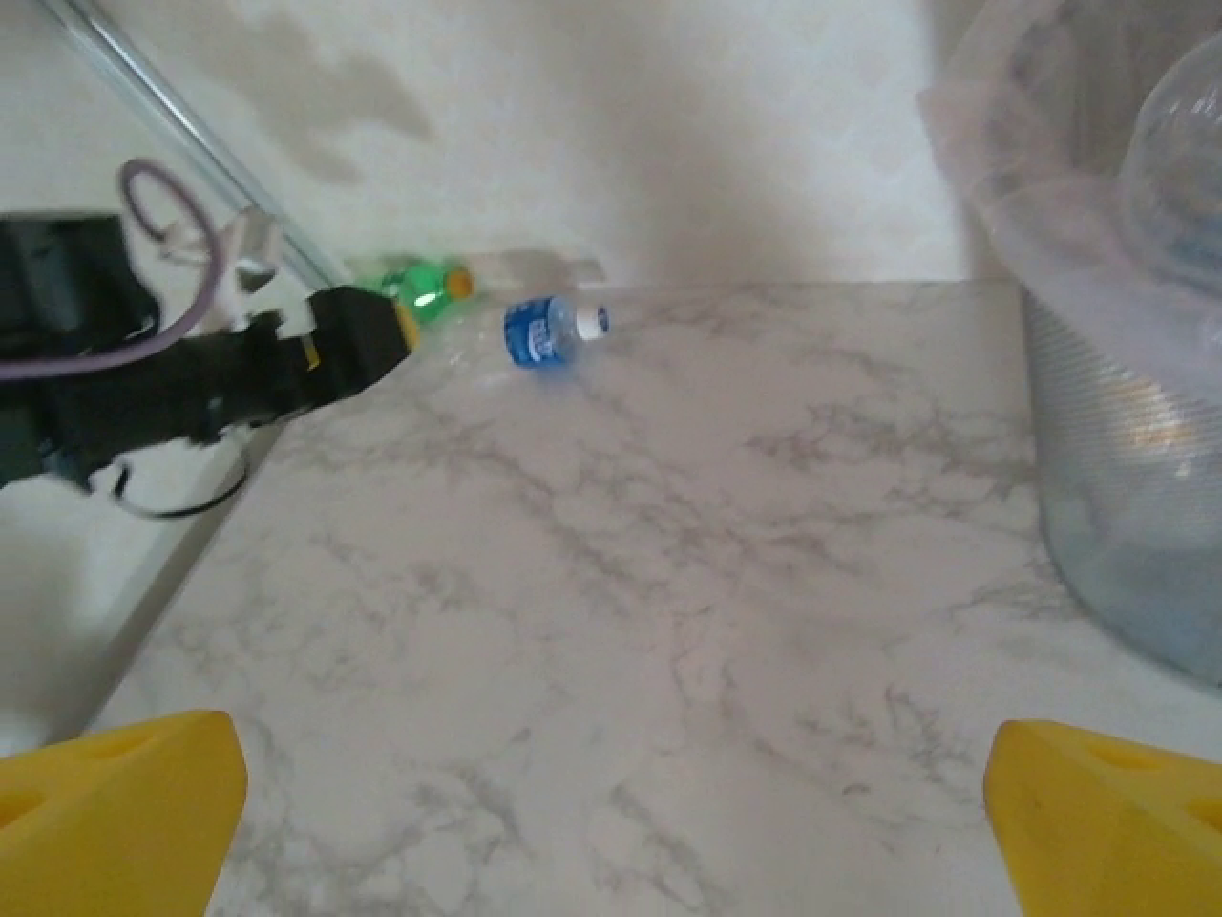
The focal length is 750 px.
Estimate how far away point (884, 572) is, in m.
0.484
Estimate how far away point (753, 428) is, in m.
0.590
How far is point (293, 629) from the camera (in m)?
0.675
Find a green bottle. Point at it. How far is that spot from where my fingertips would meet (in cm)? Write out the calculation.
Where the fingertips would meet: at (615, 755), depth ≈ 9.3 cm
Green bottle: at (426, 287), depth ≈ 82.0 cm
Forward = object depth − fingertip depth = 82.0 − 9.3 = 72.7 cm
Right of the fingertips ≈ -20.1 cm
Down from the fingertips ≈ -23.0 cm
Distance = √(forward² + right² + down²) = √(72.7² + (-20.1)² + (-23.0)²) = 78.9 cm
